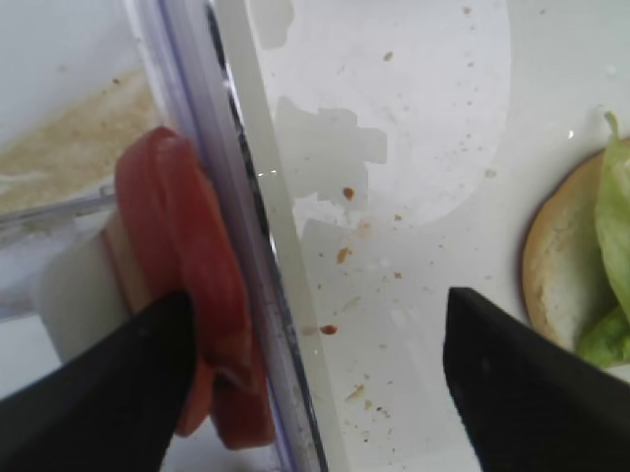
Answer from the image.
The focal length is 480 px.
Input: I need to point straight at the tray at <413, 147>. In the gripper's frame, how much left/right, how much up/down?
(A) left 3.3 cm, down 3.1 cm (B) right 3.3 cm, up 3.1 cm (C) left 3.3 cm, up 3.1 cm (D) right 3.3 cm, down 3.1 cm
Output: B
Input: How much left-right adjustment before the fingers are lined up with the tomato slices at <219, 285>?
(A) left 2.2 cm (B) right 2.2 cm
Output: A
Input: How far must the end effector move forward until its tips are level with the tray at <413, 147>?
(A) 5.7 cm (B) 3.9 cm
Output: A
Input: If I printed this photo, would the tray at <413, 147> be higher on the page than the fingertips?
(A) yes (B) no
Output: A
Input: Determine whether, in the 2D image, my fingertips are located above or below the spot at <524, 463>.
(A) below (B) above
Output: B
